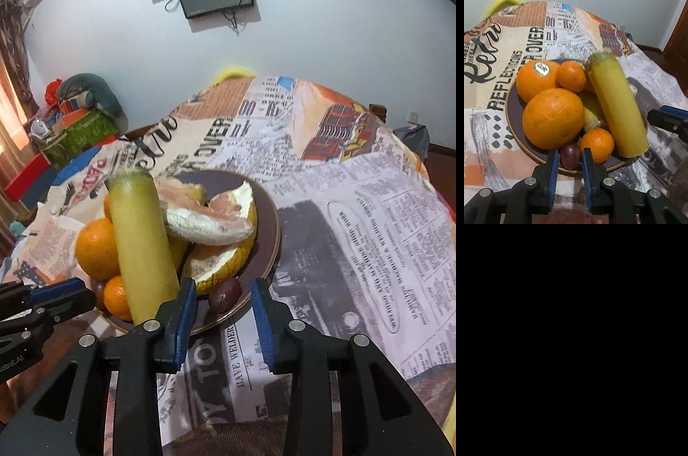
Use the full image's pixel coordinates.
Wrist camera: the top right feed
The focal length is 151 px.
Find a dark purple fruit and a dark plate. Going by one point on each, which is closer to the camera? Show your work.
Dark purple fruit: pixel (569, 158), depth ≈ 13.5 cm
Dark plate: pixel (513, 116), depth ≈ 16.5 cm
Comparison: 13.5 < 16.5
Closer: dark purple fruit
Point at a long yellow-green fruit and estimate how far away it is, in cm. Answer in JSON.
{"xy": [617, 109], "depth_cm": 13.4}
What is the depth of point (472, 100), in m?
0.176
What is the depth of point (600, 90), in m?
0.136
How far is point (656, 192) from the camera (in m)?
0.064
